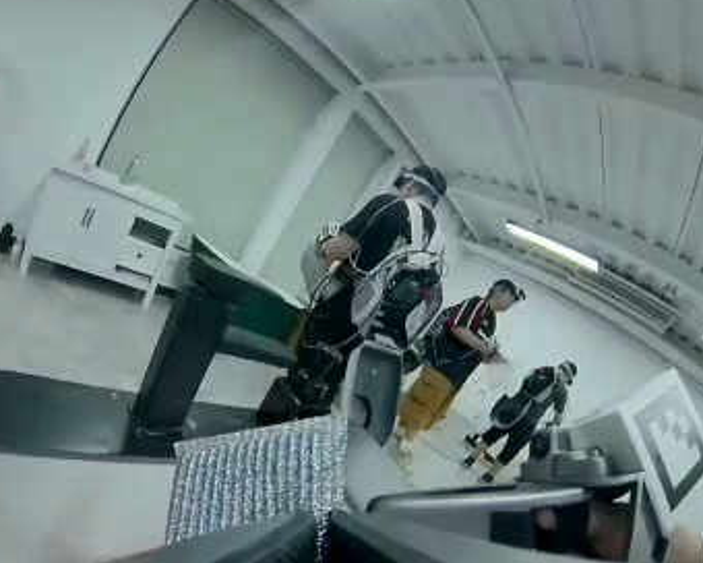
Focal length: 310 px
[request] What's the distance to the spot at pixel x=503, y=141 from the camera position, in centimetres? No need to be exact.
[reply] roughly 290 cm
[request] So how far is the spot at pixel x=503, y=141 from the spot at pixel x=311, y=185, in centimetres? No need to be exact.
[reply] roughly 191 cm
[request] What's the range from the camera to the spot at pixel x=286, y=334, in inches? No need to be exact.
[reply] roughly 111 in
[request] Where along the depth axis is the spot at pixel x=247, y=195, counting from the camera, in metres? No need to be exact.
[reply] roughly 2.94 m
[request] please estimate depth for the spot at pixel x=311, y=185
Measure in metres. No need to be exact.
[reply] roughly 3.27 m
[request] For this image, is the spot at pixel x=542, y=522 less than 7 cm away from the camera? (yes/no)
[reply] no
